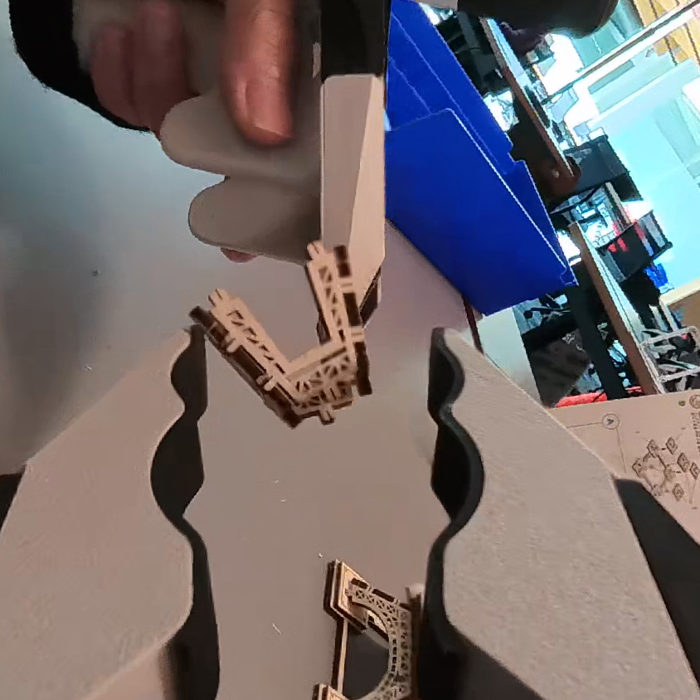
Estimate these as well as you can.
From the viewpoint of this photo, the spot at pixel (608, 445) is 431 mm away.
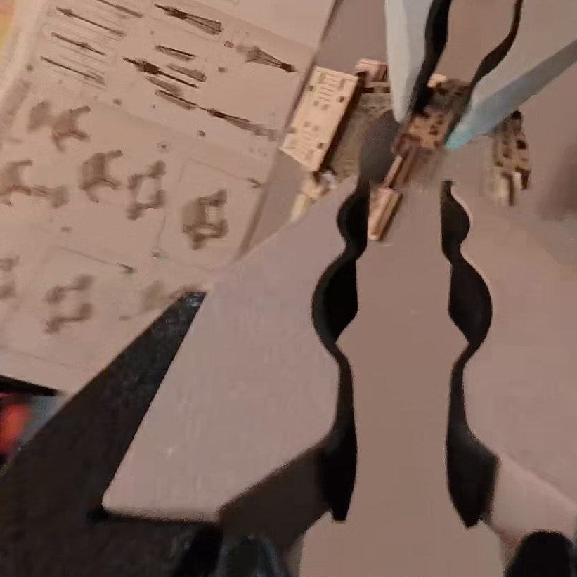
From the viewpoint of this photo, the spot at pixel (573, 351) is 79 mm away.
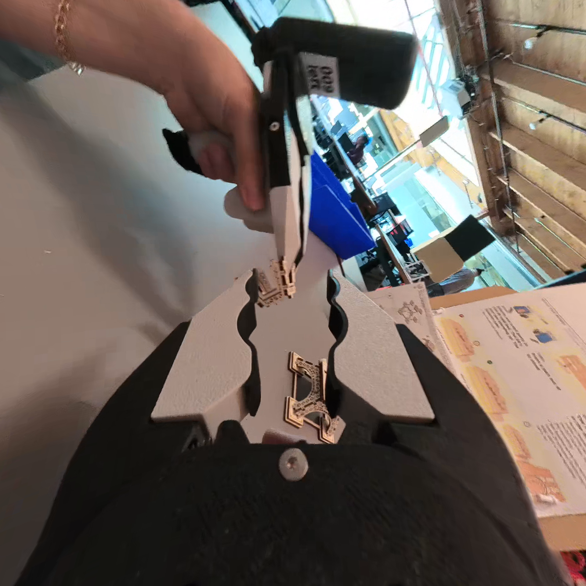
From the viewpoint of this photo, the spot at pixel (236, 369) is 74 mm away.
